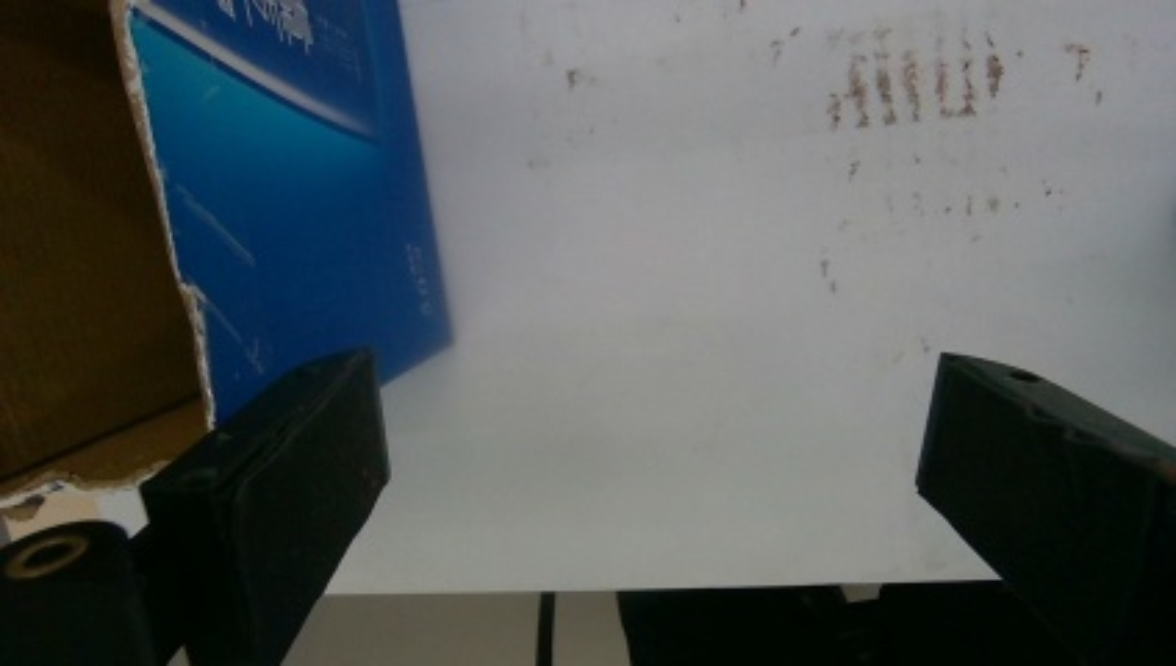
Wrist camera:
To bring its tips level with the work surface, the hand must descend 178 mm.
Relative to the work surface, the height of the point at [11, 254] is 119 mm.
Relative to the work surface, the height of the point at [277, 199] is 124 mm.
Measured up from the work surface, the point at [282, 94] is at 111 mm.
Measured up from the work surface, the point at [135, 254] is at 75 mm.
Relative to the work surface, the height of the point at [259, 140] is 127 mm.
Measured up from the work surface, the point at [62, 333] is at 111 mm.
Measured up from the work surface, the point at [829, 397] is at 0 mm.
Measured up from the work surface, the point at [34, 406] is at 126 mm.
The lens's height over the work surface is 288 mm.
